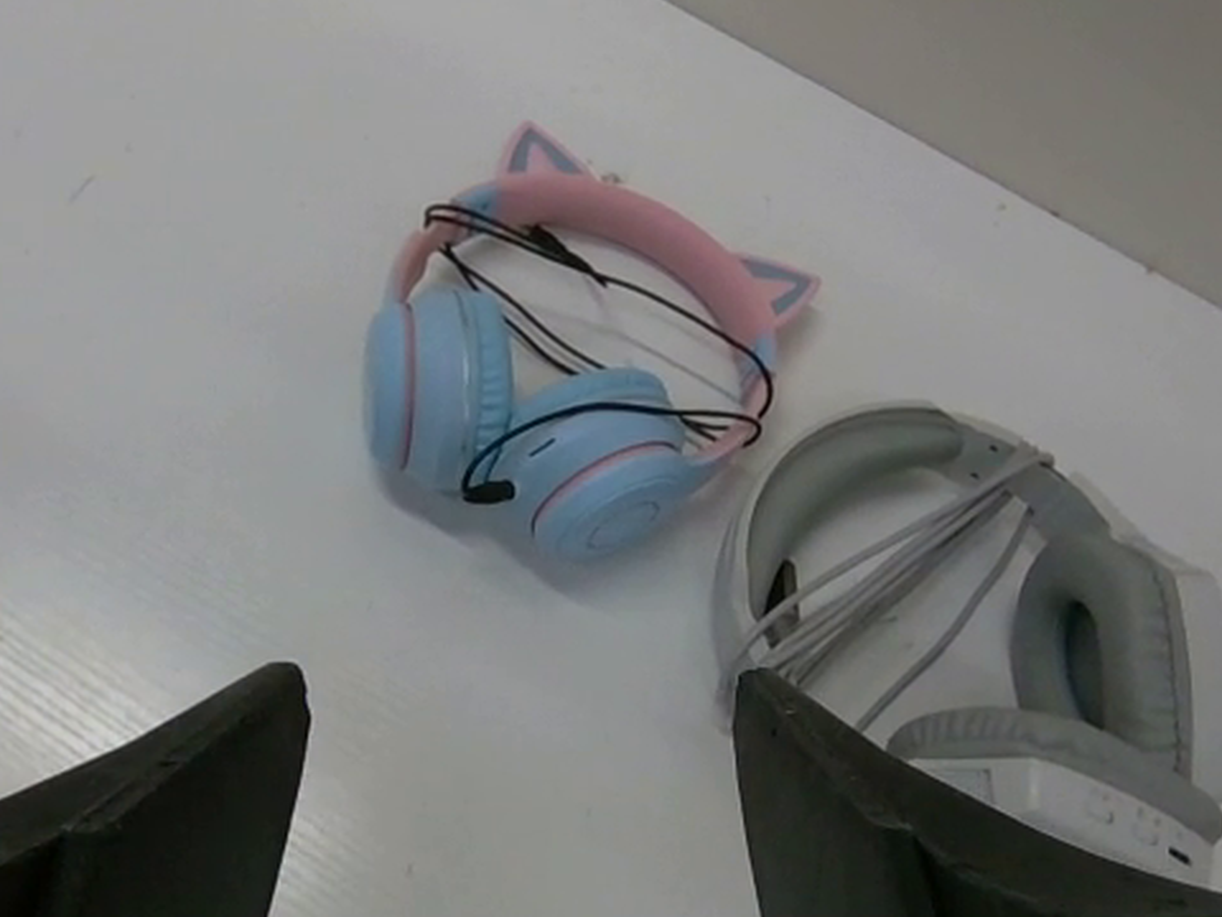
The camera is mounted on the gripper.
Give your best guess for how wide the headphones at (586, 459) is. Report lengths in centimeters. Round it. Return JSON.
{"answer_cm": 17}
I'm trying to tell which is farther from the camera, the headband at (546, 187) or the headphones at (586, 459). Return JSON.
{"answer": "headband"}
